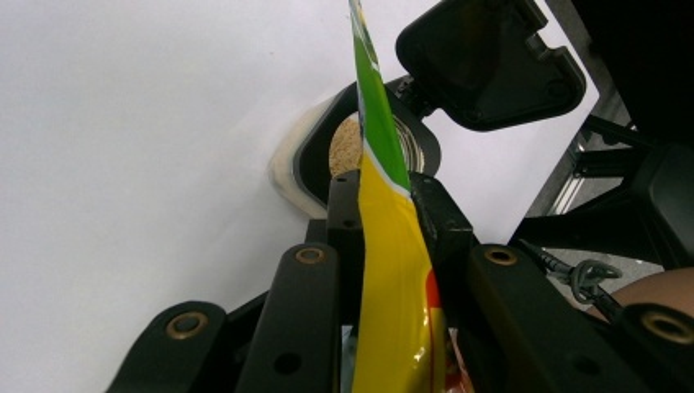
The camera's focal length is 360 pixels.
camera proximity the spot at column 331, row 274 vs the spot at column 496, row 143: the spot at column 331, row 274
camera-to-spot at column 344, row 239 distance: 87 mm
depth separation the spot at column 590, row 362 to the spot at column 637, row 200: 291 mm
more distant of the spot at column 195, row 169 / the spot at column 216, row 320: the spot at column 195, row 169
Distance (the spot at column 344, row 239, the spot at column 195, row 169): 180 mm
